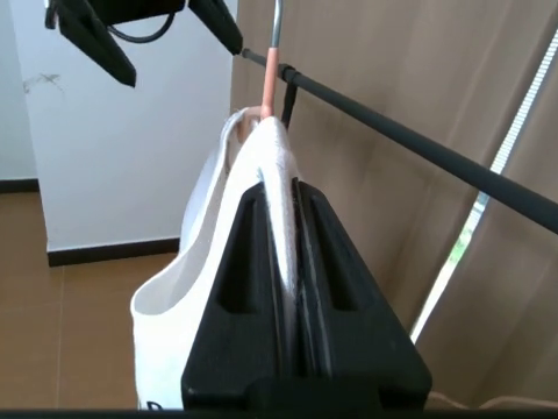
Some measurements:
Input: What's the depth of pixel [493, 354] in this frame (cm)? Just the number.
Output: 69.4
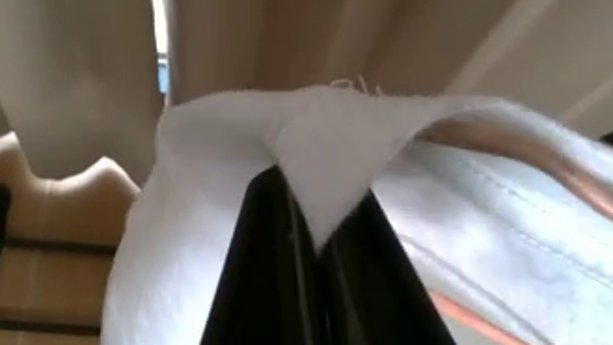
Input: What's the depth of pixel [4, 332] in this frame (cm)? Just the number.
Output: 112.8
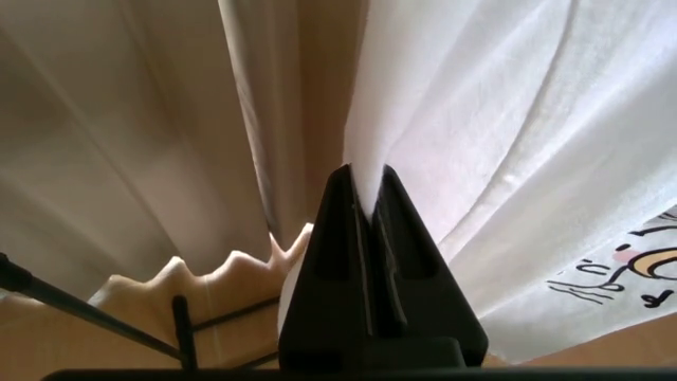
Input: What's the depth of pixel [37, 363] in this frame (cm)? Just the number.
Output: 106.5
